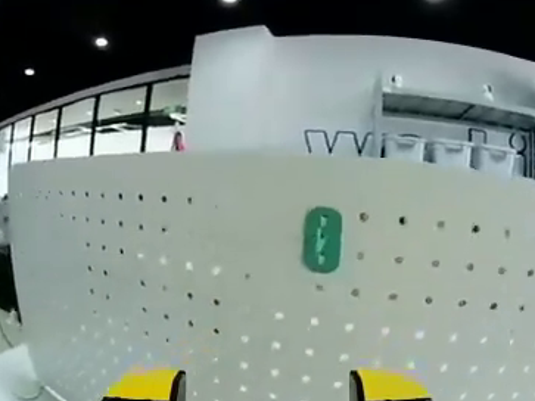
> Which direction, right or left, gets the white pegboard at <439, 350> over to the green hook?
Left
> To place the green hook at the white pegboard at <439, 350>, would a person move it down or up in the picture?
Down
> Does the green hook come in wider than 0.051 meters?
No
